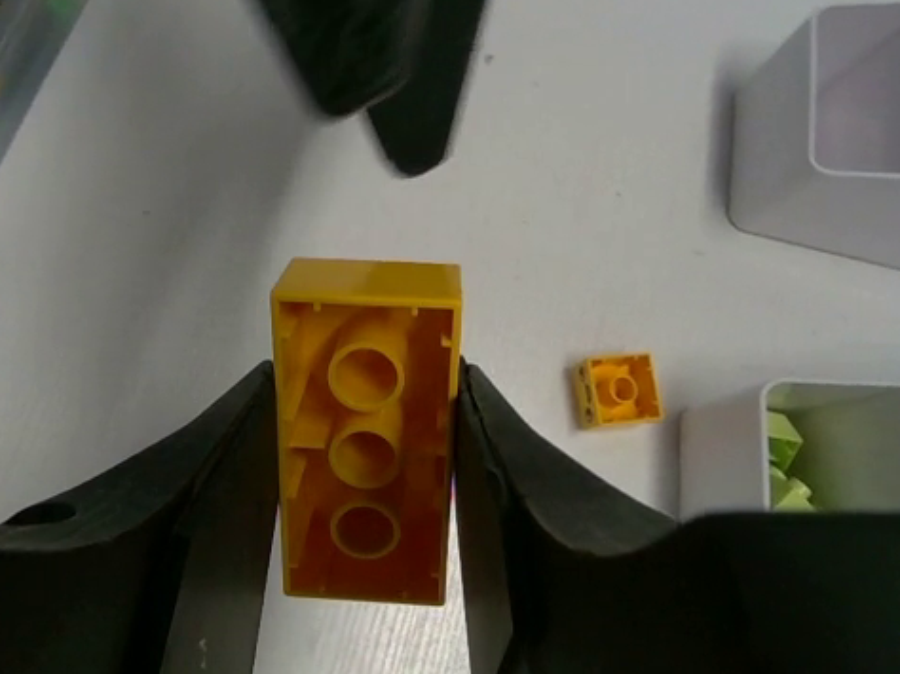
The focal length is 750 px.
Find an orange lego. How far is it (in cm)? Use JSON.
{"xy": [365, 329], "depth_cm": 12.5}
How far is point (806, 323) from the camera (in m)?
0.388
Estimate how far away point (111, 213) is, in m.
0.352
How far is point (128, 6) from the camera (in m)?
0.385
